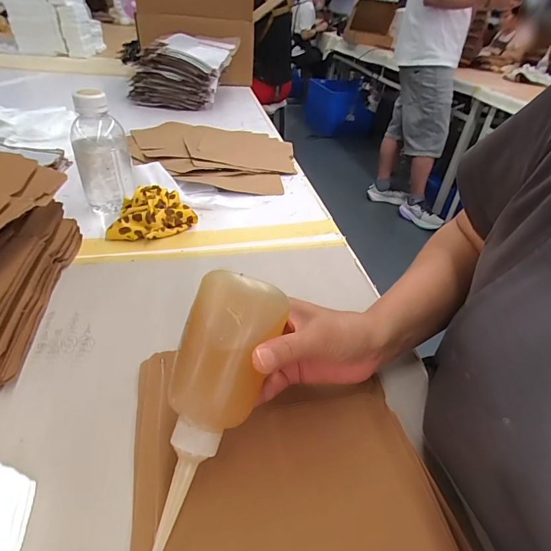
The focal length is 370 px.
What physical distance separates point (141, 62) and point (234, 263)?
83.8 cm

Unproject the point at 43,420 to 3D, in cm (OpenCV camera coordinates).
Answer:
(-17.6, 11.0, 28.1)

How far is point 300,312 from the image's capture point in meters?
0.282

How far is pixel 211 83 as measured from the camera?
0.992 m

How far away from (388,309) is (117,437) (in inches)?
9.27

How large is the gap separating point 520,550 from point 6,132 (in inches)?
37.60

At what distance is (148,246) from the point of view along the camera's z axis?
48.0cm

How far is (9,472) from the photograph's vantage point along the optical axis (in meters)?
0.228

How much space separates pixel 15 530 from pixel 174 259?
294mm

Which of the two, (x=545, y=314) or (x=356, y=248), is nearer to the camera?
(x=545, y=314)

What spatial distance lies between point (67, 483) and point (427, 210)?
94.18 inches

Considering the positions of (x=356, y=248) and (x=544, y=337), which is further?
(x=356, y=248)

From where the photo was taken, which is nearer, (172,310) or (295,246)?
(172,310)

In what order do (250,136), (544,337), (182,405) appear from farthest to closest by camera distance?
(250,136) → (182,405) → (544,337)

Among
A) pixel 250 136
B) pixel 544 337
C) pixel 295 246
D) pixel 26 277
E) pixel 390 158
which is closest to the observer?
pixel 544 337

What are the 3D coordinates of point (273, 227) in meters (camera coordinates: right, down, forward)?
(-0.002, -0.069, 0.533)

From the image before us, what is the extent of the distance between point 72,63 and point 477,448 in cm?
173.9

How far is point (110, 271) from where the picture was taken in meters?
0.435

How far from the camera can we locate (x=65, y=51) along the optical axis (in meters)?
1.472

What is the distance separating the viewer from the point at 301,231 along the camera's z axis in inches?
20.95

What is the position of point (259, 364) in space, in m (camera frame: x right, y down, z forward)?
(-0.010, 0.053, 0.222)

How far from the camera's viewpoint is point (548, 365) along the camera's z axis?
0.574 ft

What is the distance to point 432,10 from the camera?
1.702 meters
